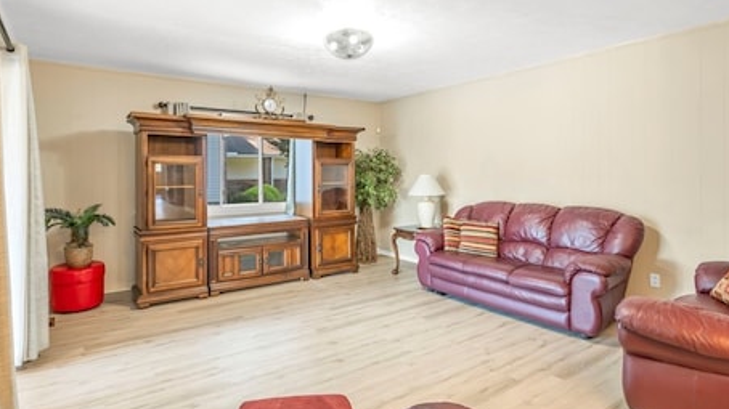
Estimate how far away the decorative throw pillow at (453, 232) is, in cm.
441.4
